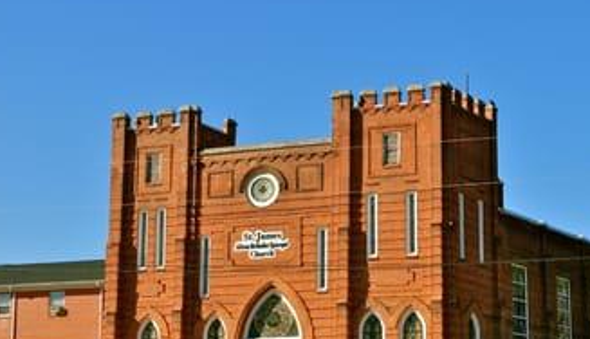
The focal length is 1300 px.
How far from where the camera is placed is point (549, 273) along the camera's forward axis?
55.6 metres

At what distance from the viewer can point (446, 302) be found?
45699mm

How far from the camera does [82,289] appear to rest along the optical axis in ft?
192

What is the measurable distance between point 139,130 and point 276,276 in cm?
862

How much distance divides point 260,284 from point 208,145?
21.6ft

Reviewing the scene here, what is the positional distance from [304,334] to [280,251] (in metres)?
3.30

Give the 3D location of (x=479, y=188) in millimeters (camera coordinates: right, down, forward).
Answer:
(6946, 713, 48979)

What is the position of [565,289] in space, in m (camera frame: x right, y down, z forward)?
(12.15, 5.39, 58.02)

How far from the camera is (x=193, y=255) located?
165ft

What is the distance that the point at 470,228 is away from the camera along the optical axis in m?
48.1

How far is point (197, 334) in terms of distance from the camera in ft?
163

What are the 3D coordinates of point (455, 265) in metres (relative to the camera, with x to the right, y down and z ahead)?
(5.76, 3.46, 46.49)

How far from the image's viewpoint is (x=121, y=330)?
50.6 m

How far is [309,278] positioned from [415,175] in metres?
5.51

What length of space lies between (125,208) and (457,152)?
530 inches

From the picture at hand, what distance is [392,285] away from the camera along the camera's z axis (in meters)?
46.7

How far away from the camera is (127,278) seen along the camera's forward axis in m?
51.3

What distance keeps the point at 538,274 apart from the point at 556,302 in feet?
8.24
